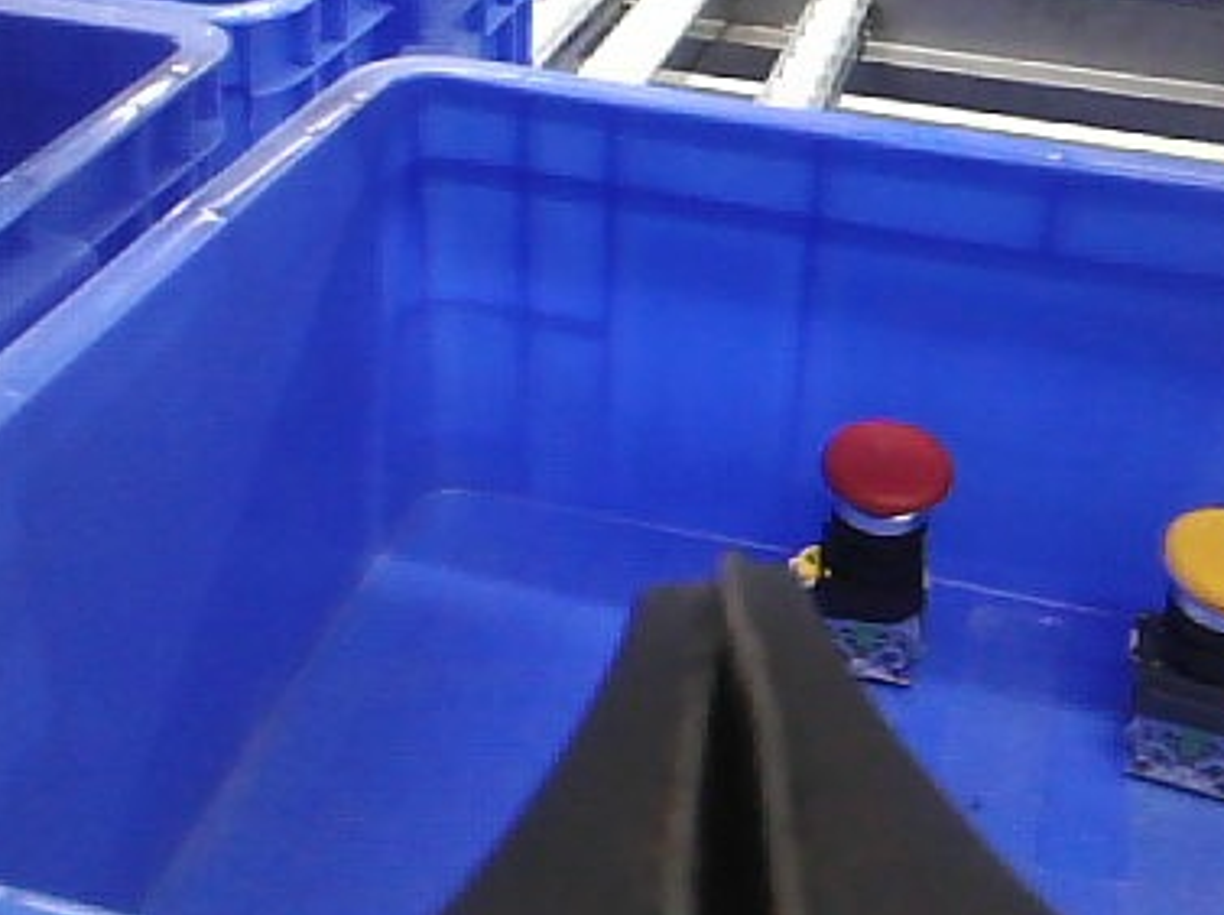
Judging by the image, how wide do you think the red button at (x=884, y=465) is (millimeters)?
37

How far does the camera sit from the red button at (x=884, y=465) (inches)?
17.7

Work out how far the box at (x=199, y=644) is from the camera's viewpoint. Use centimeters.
40.8

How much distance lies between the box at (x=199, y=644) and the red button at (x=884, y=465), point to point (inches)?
7.4

